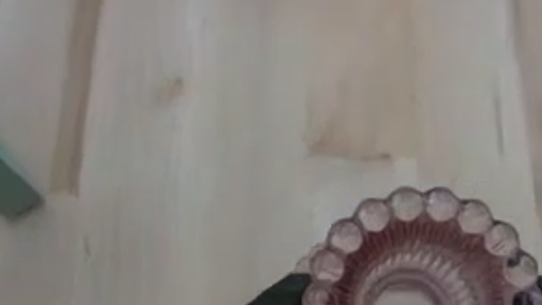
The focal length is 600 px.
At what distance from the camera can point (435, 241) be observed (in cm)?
9.6

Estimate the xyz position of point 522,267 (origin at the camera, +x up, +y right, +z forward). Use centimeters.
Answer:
(-1.8, 4.0, 9.0)

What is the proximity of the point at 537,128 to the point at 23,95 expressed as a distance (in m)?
0.208

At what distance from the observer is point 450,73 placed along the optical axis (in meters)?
0.247

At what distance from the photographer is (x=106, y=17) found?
0.271 metres

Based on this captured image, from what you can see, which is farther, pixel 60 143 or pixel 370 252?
pixel 60 143

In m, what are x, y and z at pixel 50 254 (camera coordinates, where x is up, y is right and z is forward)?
(-0.038, -0.079, 0.231)

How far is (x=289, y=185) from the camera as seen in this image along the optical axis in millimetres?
233

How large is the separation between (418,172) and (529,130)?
0.166 ft

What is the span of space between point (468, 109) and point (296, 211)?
8.2 centimetres

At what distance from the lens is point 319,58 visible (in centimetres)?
25.5

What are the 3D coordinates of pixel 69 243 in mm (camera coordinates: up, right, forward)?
(-34, -73, 232)

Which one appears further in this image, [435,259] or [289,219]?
[289,219]

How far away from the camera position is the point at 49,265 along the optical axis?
0.229 m

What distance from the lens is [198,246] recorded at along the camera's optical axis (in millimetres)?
227

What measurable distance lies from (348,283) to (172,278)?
13.8cm

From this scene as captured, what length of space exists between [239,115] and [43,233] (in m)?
0.085

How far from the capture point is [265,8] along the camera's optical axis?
0.875 ft

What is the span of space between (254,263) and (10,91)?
0.123 metres

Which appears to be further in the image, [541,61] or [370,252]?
[541,61]

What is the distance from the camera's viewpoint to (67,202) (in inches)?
9.39
